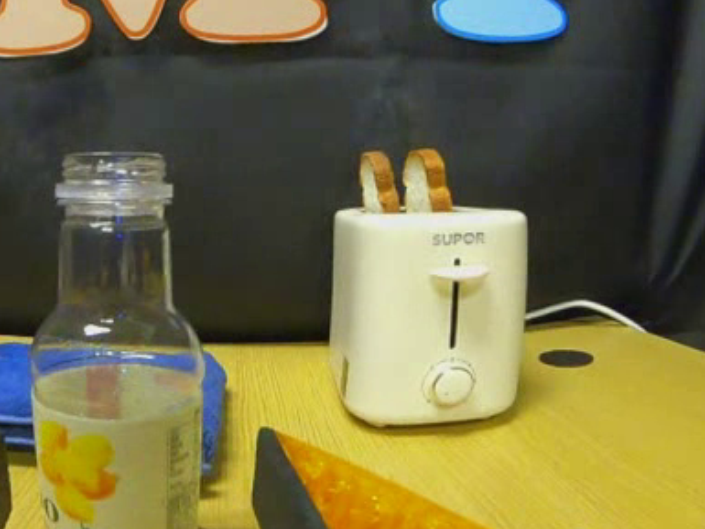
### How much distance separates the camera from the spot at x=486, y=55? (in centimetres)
~56.0cm

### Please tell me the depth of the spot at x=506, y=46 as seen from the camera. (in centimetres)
~56.1cm

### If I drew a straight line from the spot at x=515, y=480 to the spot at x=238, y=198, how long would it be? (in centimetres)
~40.4cm

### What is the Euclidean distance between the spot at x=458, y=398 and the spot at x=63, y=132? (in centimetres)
~45.9cm

